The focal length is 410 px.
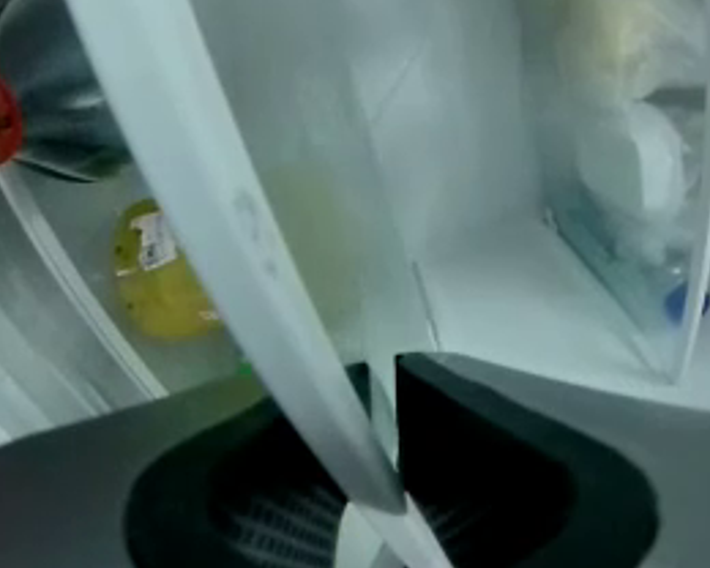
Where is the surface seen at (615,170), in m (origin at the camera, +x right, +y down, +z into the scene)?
(0.226, -0.088, 0.308)

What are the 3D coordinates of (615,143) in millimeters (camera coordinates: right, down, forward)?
(217, -107, 291)

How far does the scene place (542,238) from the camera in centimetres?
49.3

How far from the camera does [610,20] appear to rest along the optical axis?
23.1 centimetres

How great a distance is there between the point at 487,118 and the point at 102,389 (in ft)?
1.478

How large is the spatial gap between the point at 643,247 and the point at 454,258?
24.5 centimetres

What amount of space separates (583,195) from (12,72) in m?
0.460

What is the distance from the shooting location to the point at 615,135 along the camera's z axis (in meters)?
0.286

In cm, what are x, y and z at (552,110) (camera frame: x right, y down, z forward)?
(21.0, -17.4, 37.7)

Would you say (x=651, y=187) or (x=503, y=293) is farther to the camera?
(x=503, y=293)

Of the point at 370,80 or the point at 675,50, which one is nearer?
the point at 675,50

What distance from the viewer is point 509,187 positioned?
49.1 centimetres

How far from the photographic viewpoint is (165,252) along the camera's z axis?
0.804 feet

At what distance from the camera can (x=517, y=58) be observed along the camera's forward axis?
388mm

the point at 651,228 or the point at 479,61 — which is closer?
the point at 651,228

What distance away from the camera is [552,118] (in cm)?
38.5

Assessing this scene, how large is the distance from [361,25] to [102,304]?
0.342 meters

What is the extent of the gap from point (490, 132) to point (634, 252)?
21.2 cm

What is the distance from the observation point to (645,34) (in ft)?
0.748

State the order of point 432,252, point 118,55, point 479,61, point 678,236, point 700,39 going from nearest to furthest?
point 118,55 < point 700,39 < point 678,236 < point 479,61 < point 432,252

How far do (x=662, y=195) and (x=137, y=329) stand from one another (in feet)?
1.291

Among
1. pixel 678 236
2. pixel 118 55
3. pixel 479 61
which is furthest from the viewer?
pixel 479 61

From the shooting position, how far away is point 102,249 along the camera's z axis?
243 millimetres
